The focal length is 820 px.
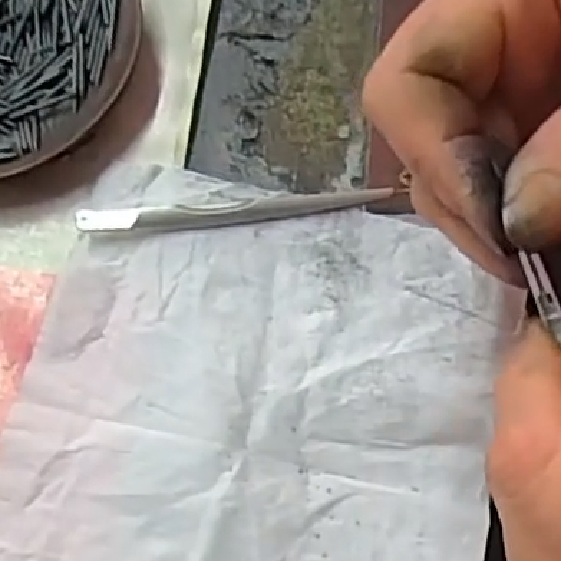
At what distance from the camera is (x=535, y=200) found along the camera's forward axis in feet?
0.549

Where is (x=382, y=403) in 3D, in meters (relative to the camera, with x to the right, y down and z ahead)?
(0.031, 0.037, 0.245)

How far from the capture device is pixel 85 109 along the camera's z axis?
0.929 ft

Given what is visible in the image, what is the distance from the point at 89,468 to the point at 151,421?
2.3cm

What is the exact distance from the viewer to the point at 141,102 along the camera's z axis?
295 mm

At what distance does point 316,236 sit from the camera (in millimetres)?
271

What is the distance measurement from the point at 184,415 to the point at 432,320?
8.3cm

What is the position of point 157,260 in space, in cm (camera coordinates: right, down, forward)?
(-4.0, -0.6, 27.0)

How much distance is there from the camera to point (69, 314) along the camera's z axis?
0.864 feet

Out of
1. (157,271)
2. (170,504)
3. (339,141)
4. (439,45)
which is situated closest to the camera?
(439,45)

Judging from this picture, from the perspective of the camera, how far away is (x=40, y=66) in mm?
293

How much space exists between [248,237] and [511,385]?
12.3 cm

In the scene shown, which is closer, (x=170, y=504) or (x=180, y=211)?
(x=170, y=504)

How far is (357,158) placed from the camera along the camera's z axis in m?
0.293

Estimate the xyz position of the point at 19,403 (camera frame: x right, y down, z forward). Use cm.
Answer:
(-8.2, 3.9, 25.5)

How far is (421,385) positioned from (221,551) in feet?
0.251

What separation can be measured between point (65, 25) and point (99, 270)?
0.092m

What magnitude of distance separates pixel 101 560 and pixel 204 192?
0.122 metres

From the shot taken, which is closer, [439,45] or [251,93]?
[439,45]

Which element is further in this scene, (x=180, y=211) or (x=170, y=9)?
(x=170, y=9)

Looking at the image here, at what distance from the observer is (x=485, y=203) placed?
6.81 inches

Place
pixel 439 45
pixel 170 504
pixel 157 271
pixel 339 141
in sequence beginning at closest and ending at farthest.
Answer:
1. pixel 439 45
2. pixel 170 504
3. pixel 157 271
4. pixel 339 141

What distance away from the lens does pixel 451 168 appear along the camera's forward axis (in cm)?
17.4
